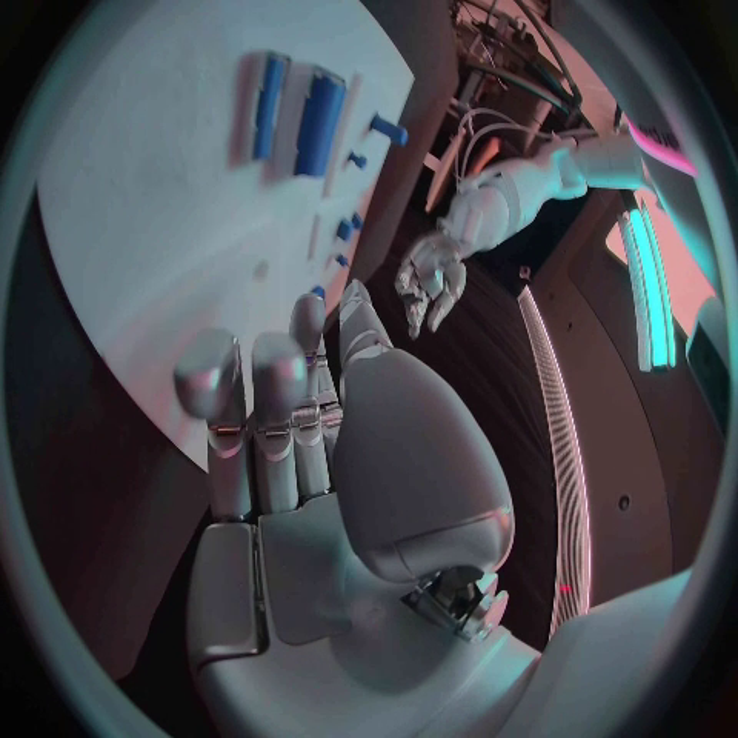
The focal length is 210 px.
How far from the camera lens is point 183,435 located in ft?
0.513

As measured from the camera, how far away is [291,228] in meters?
0.178

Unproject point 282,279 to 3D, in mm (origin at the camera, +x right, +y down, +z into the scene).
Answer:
(-90, -79, 211)

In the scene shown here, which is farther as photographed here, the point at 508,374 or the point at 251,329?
the point at 508,374

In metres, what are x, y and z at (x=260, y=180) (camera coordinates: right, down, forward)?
(-0.073, -0.107, 0.113)

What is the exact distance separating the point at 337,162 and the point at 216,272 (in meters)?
0.148

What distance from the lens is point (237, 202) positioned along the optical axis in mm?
106

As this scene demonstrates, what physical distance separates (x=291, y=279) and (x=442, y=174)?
1.651m

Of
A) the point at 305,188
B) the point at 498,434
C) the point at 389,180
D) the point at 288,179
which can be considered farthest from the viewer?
the point at 498,434

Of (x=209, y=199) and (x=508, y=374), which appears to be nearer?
(x=209, y=199)

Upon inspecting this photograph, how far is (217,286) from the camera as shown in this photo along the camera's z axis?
0.126m

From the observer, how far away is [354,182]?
0.744 feet

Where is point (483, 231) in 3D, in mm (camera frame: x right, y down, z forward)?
(185, -168, 259)

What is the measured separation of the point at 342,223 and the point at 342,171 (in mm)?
69

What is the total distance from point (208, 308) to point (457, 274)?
0.325 meters

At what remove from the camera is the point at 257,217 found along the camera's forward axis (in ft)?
0.429

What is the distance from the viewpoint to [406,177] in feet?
1.527

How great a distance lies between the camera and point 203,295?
117 millimetres

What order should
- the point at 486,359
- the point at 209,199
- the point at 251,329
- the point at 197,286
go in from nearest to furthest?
1. the point at 209,199
2. the point at 197,286
3. the point at 251,329
4. the point at 486,359

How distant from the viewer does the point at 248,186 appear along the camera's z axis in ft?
0.351

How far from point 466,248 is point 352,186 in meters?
0.181

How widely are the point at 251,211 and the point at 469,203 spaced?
295 mm

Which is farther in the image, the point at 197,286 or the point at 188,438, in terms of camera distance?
the point at 188,438
